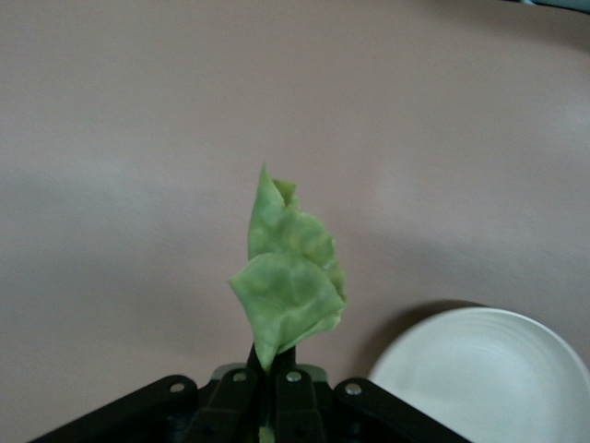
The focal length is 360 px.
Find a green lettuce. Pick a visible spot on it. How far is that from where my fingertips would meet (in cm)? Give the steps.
Where the fingertips would meet: at (275, 360), depth ~ 16.4 cm
Green lettuce: at (289, 286), depth ~ 13.4 cm
Forward = object depth - fingertip depth = 13.4 - 16.4 = -3.0 cm
Right of the fingertips ~ 0.7 cm
Down from the fingertips ~ -3.9 cm
Straight-line distance = sqrt(forward**2 + right**2 + down**2) = sqrt((-3.0)**2 + 0.7**2 + (-3.9)**2) = 5.0 cm
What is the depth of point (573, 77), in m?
0.318
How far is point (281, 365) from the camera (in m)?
0.130
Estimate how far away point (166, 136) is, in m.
0.320
